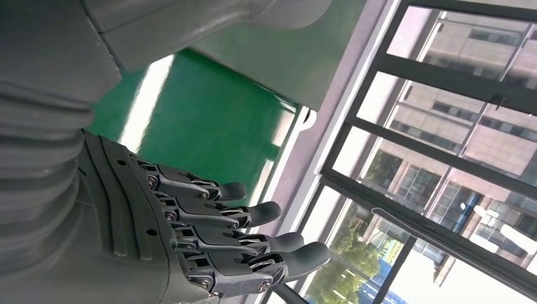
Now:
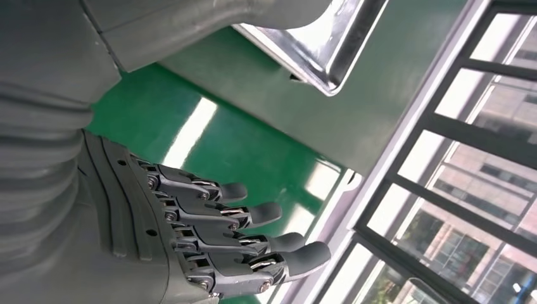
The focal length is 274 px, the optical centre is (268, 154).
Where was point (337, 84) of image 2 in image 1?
hidden
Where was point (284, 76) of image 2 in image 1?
hidden
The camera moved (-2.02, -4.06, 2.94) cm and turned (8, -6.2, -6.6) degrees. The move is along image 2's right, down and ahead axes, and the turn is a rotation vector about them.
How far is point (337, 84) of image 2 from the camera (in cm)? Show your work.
In image 1: hidden, so can't triangulate
Estimated depth: about 28.0 cm
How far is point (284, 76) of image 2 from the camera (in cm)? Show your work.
In image 1: hidden, so can't triangulate
Estimated depth: about 34.2 cm
